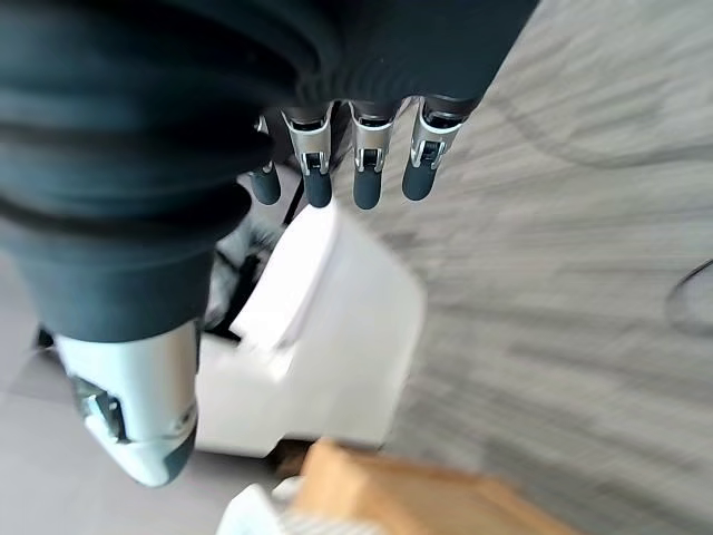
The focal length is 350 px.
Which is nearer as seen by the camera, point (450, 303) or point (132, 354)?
point (132, 354)

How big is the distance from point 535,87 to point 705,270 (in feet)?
2.491

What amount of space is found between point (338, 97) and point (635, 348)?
785 mm

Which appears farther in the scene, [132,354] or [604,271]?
[604,271]

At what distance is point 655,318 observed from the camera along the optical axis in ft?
2.053

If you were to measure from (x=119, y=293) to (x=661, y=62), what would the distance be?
3.805 ft

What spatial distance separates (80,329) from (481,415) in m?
0.906

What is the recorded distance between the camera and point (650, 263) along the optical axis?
0.661 m

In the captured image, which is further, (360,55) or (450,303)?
(450,303)

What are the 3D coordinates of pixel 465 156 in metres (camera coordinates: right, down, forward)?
(0.439, -0.448, 1.231)

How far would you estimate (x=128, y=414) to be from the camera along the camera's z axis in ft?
0.238

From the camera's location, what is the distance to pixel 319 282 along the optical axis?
80.8 cm

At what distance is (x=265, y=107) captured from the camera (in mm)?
62

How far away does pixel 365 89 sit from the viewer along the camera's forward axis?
78 mm

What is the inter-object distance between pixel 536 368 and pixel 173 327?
0.854 metres

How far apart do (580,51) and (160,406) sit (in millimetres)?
1337

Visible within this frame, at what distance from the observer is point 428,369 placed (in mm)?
1010

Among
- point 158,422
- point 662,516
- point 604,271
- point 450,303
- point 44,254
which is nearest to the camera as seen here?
point 44,254

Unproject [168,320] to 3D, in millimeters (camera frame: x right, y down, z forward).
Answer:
(-33, 7, 68)

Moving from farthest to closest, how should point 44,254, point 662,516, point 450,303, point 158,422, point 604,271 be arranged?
point 450,303
point 604,271
point 662,516
point 158,422
point 44,254

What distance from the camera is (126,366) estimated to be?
6.8cm

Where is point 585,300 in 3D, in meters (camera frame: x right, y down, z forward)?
(0.511, 0.033, 0.734)

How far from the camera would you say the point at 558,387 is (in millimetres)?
716
